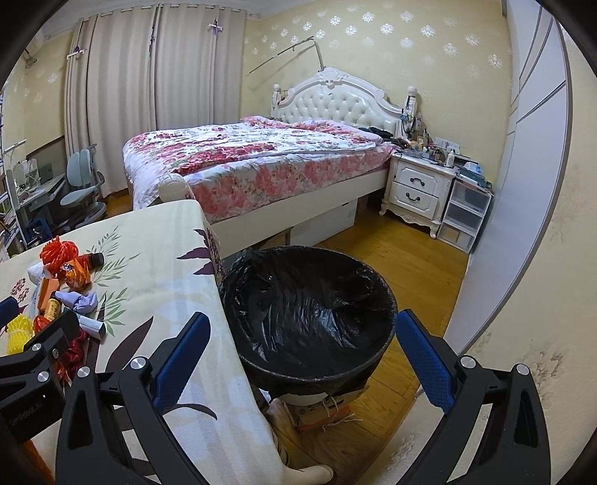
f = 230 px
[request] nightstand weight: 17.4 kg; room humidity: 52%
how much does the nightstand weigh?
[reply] 17.4 kg
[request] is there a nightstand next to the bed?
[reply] yes, there's a white nightstand with drawers beside the bed.
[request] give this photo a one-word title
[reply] bedroom
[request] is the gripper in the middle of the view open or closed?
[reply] it's open, with its two blue-padded fingers spread apart.
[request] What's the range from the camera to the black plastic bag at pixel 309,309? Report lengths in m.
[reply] Approximately 0.42 m.
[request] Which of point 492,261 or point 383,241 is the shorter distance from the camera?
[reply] Point 492,261.
